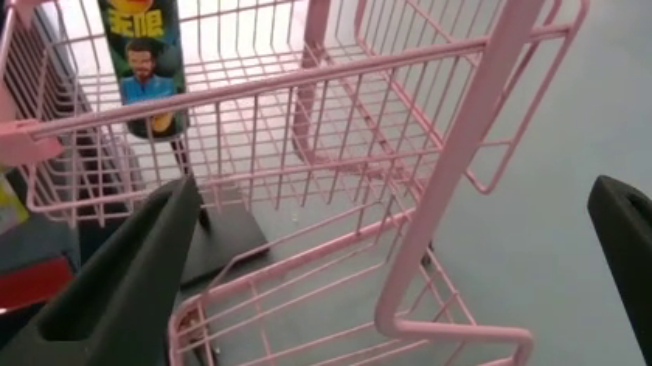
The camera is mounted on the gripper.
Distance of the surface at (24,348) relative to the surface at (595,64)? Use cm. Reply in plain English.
Straight-line distance, the surface at (595,64) to the surface at (24,348): 197.3 centimeters.
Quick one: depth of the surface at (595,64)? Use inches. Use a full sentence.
Seen from the camera, the surface at (595,64) lies at a depth of 68.2 inches.
